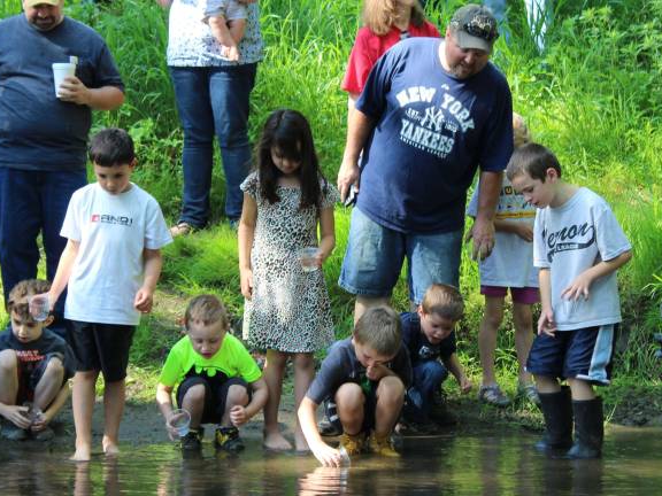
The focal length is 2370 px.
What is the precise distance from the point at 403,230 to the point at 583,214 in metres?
1.16

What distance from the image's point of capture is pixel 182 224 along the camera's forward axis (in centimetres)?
1646

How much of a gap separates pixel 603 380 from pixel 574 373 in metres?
0.17

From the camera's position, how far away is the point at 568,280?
11348mm

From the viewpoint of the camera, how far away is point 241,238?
40.3 feet

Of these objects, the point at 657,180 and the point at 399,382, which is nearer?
the point at 399,382

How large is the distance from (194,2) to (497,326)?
3548 millimetres

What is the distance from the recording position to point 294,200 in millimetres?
12152

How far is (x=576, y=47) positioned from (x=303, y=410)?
8811mm

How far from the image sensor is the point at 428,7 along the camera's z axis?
64.5 feet

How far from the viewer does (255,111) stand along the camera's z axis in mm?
18354

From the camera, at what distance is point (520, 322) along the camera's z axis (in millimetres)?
13341

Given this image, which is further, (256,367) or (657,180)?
(657,180)

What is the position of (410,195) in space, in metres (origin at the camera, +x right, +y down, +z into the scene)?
(0.40, -0.26, 12.01)

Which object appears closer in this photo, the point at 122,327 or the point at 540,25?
the point at 122,327

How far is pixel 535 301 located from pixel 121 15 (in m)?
7.58

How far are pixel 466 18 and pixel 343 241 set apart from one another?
4.21 metres

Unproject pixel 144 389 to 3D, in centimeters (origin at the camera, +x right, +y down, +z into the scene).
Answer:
(-108, 82, 1371)

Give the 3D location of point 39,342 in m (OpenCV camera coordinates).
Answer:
(-1.51, 0.49, 12.30)

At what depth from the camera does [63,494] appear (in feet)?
31.5

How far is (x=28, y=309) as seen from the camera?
473 inches
